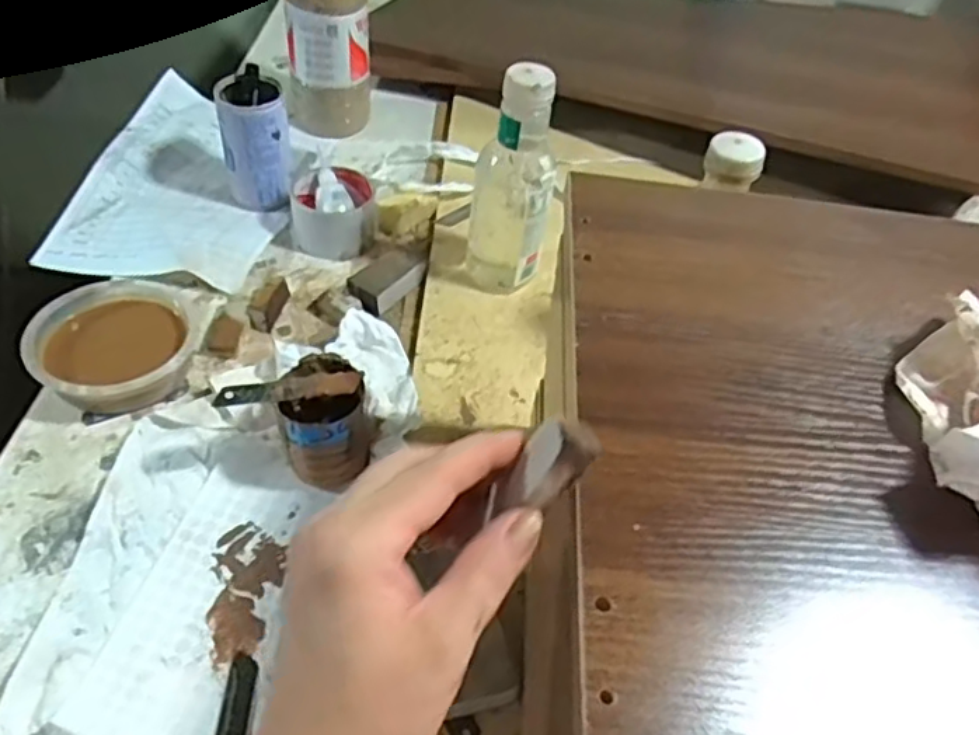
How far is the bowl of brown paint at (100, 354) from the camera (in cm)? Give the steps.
Edge pixels: (19, 345), (197, 345)
Physical size across the line of sight ≈ 14.6 cm
Size in the image = 197 - 19 = 178 px
Focal length ≈ 790 px
Depth = focal length * physical size / size in the image = 790 * 14.6 / 178 = 64.8 cm
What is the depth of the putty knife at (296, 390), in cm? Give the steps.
Edge pixels: (215, 395), (362, 380)
Physical size across the line of sight ≈ 10.3 cm
Size in the image = sqrt((362 - 215)^2 + (395 - 380)^2) = 148 px
Depth = focal length * physical size / size in the image = 790 * 10.3 / 148 = 55.0 cm
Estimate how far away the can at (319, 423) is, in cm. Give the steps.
Edge pixels: (310, 354), (340, 490)
Physical size across the line of sight ≈ 10.3 cm
Size in the image = sqrt((340 - 310)^2 + (490 - 354)^2) = 139 px
Depth = focal length * physical size / size in the image = 790 * 10.3 / 139 = 58.5 cm
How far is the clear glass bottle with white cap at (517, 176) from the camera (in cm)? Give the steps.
Edge pixels: (532, 61), (499, 292)
Physical size across the line of sight ≈ 20.3 cm
Size in the image = sqrt((532 - 499)^2 + (292 - 61)^2) = 233 px
Depth = focal length * physical size / size in the image = 790 * 20.3 / 233 = 68.8 cm
